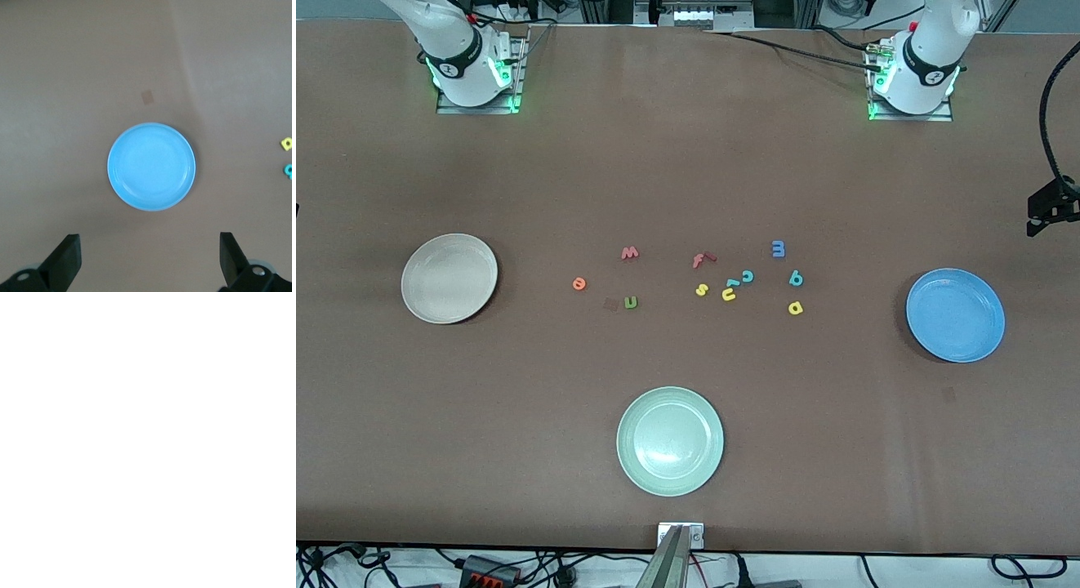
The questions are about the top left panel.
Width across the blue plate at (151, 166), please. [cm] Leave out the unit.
20.0
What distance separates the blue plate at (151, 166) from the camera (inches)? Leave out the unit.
21.6
